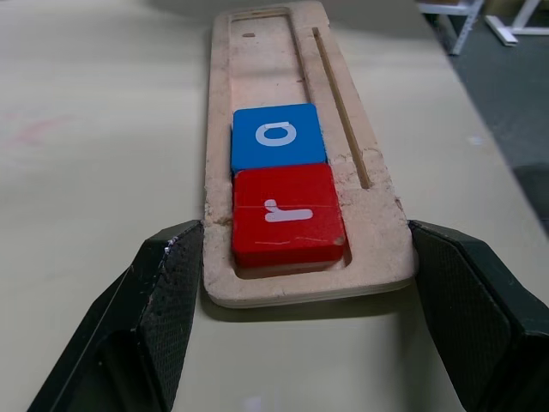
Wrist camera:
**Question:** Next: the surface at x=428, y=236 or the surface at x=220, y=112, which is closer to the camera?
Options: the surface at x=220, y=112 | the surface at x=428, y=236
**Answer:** the surface at x=428, y=236

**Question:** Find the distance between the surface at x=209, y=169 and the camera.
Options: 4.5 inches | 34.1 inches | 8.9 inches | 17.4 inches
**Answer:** 4.5 inches

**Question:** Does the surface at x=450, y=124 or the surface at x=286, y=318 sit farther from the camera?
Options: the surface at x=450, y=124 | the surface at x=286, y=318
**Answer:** the surface at x=450, y=124

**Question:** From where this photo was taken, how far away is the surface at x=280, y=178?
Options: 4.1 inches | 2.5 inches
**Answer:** 4.1 inches

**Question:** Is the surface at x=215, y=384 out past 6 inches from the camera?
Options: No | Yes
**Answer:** No

